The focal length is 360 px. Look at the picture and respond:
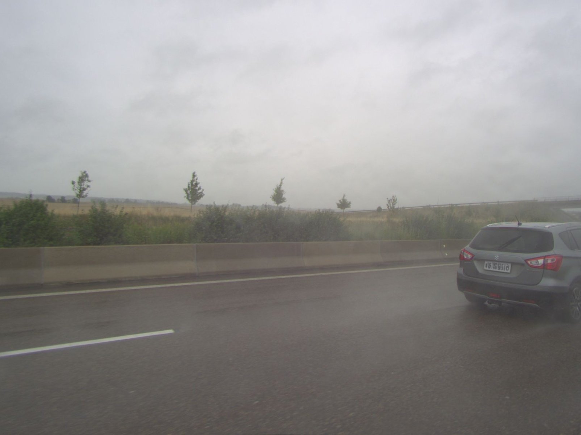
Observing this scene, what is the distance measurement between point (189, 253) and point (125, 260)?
63.8 inches

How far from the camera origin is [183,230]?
10586 mm

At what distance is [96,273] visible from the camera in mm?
8542

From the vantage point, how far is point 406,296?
5015 millimetres

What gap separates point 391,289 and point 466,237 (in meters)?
1.20

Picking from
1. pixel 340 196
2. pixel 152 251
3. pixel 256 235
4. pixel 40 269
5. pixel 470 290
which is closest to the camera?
pixel 470 290

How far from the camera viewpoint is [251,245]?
10.8 m

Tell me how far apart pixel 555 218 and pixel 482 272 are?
2294 centimetres

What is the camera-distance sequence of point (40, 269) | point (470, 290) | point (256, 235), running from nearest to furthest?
point (470, 290) → point (40, 269) → point (256, 235)

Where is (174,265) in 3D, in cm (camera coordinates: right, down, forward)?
(-312, 124, 952)

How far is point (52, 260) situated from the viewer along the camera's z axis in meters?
8.23

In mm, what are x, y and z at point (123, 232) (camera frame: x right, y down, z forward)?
(-4418, 395, 9394)

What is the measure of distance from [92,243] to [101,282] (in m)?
0.94

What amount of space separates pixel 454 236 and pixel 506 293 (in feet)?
2.84

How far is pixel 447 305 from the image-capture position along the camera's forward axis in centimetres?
455

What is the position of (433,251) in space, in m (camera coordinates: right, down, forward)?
(1.92, 0.43, 4.83)

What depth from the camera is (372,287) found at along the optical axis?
5148mm

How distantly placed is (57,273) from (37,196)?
2.03m

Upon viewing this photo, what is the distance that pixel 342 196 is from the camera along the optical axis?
45927 mm

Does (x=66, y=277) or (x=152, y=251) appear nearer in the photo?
(x=66, y=277)

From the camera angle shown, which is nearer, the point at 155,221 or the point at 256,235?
the point at 155,221

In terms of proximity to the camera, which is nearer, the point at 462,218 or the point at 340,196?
the point at 462,218

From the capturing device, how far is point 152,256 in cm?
934
